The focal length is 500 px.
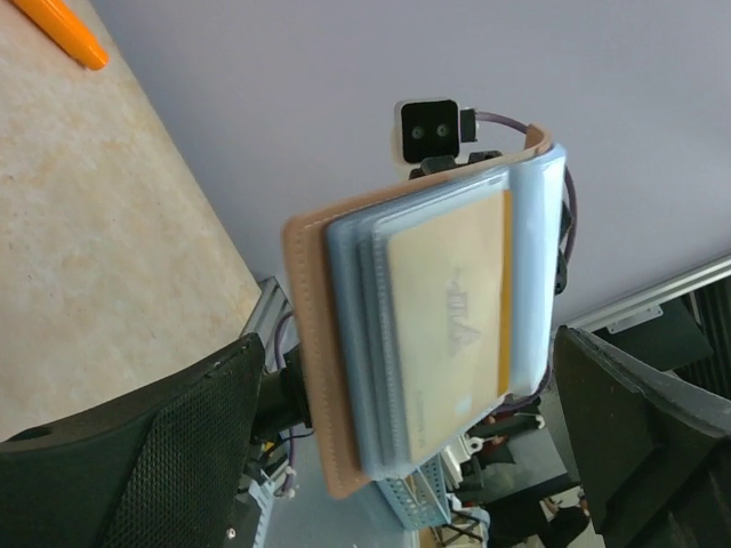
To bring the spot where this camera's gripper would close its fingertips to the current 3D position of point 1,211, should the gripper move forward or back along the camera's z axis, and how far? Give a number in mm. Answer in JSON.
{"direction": "forward", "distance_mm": 222}

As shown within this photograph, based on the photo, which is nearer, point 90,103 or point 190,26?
point 90,103

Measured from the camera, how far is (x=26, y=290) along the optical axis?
0.362m

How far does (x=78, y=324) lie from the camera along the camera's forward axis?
39.2 centimetres

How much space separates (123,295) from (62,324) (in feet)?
0.270

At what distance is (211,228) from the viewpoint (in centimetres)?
68.8

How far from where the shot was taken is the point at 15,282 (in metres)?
0.356

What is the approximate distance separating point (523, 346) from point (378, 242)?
0.083m

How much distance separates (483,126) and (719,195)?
1.376 ft

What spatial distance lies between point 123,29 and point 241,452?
72.8 cm

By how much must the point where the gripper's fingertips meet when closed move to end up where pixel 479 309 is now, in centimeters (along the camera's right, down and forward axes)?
(2.3, -0.7, 1.7)

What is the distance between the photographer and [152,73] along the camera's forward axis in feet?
2.304

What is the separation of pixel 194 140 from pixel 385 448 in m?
0.675

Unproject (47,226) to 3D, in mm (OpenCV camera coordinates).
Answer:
(-245, -37, 406)

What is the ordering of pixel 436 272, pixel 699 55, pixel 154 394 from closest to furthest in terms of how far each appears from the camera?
pixel 154 394
pixel 436 272
pixel 699 55

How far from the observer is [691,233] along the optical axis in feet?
2.563

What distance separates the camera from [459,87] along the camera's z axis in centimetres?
70.3

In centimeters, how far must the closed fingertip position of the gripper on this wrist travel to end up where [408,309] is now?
1.0

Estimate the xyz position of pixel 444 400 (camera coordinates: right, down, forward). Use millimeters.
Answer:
(27, 43, 165)

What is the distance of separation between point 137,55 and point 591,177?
679mm

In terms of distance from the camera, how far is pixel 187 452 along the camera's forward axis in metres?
0.092

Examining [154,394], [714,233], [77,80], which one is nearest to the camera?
[154,394]

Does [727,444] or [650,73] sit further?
[650,73]

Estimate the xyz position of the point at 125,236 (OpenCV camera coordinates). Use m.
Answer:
(-0.227, -0.035, 0.494)

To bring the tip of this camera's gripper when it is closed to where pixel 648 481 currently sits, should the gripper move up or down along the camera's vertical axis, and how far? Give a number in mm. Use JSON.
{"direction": "down", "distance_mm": 17}

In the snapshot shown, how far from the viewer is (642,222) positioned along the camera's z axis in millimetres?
775

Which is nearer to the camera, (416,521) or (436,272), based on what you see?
(436,272)
